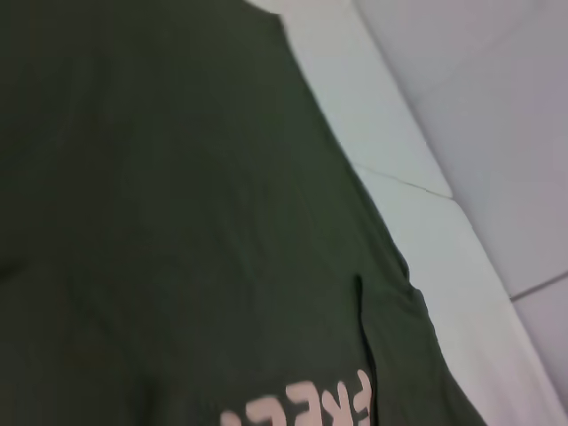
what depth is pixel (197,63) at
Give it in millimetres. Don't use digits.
five hundred eleven millimetres
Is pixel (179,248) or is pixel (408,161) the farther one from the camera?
pixel (408,161)
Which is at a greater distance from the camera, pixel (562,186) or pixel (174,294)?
pixel (562,186)
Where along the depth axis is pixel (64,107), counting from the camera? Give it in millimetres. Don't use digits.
three hundred fifty-three millimetres
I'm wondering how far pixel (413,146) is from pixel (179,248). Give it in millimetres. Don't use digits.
six hundred fifteen millimetres
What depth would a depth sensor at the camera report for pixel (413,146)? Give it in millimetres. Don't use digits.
eight hundred eighty-six millimetres
